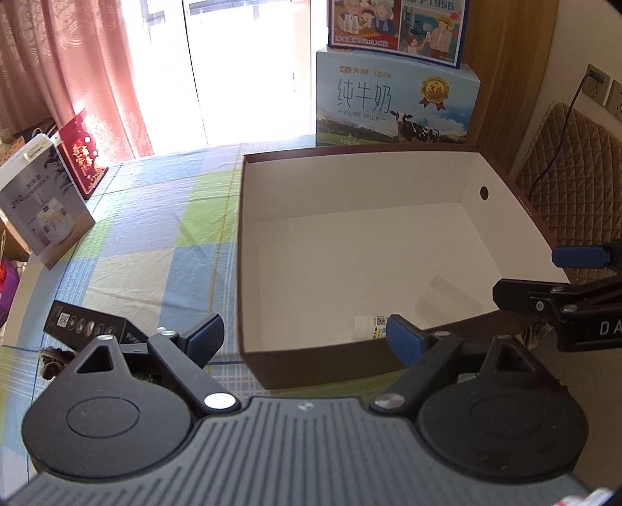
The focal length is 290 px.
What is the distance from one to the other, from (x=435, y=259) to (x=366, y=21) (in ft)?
1.282

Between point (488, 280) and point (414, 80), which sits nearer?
point (488, 280)

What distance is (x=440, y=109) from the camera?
1.314 ft

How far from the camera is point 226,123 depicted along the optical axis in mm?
1552

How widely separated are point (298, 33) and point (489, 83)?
1088 millimetres

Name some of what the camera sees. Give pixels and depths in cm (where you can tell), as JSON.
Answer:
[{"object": "small white bottle", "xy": [367, 326], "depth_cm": 29.2}, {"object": "red gift bag", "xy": [84, 154], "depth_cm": 43.8}, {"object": "clear plastic cup", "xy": [441, 298]}, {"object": "black carton", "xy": [88, 325], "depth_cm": 22.9}, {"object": "white appliance box", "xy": [43, 206]}]

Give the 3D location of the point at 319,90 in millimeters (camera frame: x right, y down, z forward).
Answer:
(24, -273, 449)

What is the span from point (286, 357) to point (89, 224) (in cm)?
46.1

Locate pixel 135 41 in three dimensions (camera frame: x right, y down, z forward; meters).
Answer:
(-0.768, -0.935, 0.888)

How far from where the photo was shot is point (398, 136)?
1.532 ft

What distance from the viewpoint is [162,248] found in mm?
397

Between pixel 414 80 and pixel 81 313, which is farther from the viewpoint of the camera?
pixel 414 80

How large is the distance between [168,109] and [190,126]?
20.4cm

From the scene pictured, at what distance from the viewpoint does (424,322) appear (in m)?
0.314

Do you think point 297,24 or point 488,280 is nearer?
point 488,280

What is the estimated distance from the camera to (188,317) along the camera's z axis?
0.328 meters

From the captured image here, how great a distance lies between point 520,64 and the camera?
18.60 inches

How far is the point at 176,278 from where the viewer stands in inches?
14.33
